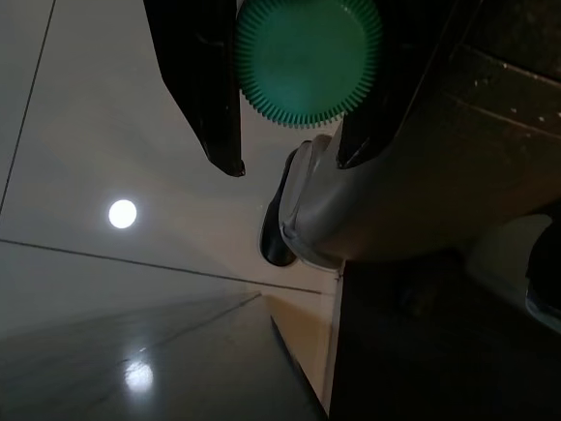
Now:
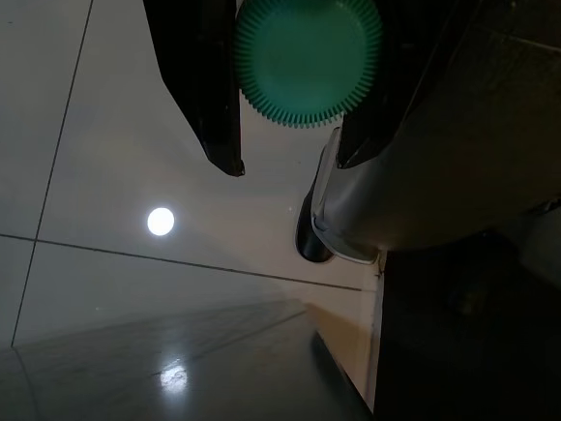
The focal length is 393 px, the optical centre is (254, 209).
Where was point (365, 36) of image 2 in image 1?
on the gripper
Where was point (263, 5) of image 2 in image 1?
on the gripper
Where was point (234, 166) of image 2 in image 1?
on the gripper
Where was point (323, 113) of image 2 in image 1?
on the gripper
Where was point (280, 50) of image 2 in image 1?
moved
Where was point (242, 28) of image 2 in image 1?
on the gripper
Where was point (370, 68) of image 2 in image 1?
on the gripper
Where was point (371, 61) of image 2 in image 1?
on the gripper
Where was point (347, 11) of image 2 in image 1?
on the gripper
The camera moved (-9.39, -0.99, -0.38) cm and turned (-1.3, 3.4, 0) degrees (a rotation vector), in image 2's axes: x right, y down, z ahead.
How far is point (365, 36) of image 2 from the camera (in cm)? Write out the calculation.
In image 1: it moves with the camera, so can't triangulate
Depth ≈ 7.5 cm
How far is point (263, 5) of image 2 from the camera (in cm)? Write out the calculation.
In image 1: it moves with the camera, so can't triangulate
Depth ≈ 7.2 cm
